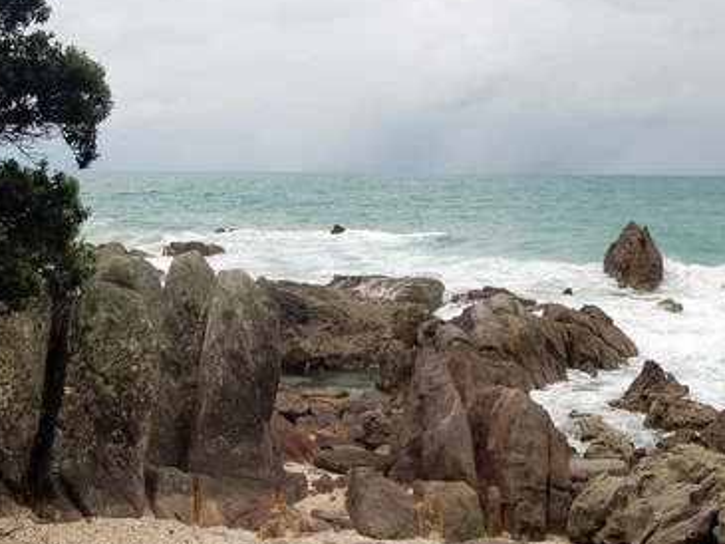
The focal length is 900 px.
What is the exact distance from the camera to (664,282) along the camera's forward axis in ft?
156

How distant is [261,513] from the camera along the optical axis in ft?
49.0

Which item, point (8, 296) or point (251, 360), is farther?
point (251, 360)

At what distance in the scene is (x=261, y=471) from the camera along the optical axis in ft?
51.7

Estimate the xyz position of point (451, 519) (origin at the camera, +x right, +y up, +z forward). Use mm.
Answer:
(1514, -4240, 15589)

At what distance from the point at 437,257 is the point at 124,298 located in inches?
1816

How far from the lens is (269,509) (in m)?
15.3

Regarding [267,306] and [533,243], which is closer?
[267,306]

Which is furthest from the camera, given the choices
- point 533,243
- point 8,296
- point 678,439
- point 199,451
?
point 533,243

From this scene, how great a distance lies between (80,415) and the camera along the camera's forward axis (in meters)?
13.1

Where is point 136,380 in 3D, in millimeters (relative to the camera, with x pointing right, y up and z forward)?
(-3429, -1644, 13341)

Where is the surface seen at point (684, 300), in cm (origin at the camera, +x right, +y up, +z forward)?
(1477, -133, 4300)

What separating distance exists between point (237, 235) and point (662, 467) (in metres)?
55.8

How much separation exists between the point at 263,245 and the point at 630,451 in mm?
44275

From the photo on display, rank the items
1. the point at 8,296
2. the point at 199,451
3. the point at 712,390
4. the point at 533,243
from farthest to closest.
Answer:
the point at 533,243, the point at 712,390, the point at 199,451, the point at 8,296

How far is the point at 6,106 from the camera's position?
34.3 ft

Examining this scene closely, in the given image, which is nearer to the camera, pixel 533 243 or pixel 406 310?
pixel 406 310

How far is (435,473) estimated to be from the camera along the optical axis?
17452 millimetres

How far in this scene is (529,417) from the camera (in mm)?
17508

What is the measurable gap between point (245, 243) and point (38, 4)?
178 ft

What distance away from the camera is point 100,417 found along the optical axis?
43.2ft

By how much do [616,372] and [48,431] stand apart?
866 inches

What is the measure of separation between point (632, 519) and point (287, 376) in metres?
16.4
